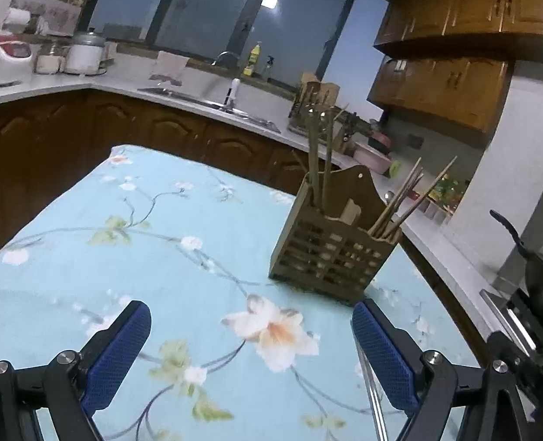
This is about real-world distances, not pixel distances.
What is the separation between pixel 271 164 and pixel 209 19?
128.3cm

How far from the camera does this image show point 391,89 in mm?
1511

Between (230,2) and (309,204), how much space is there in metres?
2.006

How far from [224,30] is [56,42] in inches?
46.47

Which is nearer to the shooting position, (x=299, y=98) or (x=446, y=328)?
(x=446, y=328)

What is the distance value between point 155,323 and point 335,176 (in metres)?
0.292

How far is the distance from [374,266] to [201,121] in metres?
1.144

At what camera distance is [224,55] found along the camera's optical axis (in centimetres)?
157.5

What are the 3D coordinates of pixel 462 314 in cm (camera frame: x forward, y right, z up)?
(47.9, 44.9, -21.0)

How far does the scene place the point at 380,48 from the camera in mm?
1560

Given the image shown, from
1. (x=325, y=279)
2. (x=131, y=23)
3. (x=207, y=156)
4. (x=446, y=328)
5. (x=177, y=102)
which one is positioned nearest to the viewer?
(x=325, y=279)

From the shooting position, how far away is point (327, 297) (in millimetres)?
377

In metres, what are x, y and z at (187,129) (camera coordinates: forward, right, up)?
(1.240, -0.411, 0.456)

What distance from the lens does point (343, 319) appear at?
1.139 ft

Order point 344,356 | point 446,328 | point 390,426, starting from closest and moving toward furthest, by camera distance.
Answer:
1. point 390,426
2. point 344,356
3. point 446,328

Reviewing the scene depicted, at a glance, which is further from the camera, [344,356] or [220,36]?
[220,36]

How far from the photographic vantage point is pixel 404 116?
164.2 centimetres

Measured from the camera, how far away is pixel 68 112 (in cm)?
95.8

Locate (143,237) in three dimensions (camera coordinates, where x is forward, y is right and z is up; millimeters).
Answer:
(327, -168, -22)

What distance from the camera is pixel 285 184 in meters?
1.430

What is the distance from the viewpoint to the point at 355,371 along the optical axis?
0.268m

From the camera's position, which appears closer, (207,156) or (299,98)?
(207,156)

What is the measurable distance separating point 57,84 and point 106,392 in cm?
138.3
